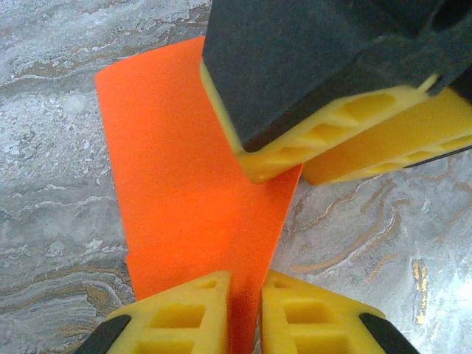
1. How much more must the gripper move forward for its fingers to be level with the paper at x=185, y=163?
about 49 mm
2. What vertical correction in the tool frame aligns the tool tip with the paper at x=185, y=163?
22 mm up
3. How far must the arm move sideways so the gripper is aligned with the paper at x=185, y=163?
26 mm to the left
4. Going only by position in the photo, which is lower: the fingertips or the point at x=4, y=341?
the point at x=4, y=341
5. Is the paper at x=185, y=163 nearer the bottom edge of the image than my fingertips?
no
